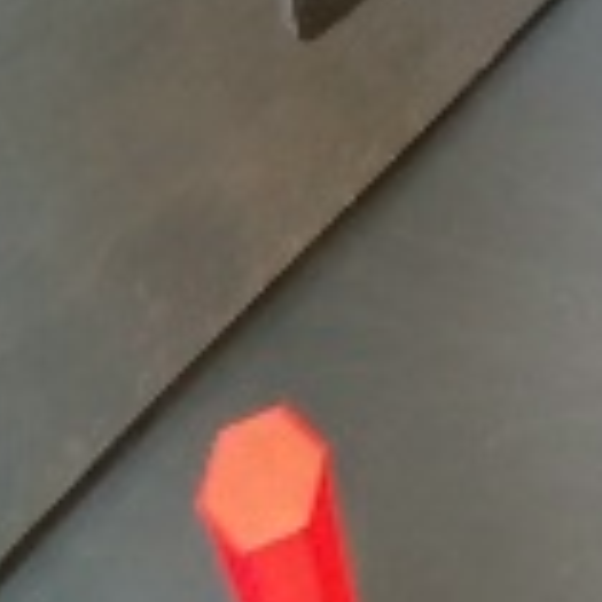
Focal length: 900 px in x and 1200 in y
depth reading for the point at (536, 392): 27.9 cm.
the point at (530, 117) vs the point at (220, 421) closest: The point at (220, 421).
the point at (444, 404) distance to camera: 28.3 cm.
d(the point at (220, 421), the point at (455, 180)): 10.9 cm.
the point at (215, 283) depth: 30.0 cm.
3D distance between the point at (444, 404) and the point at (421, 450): 1.5 cm.
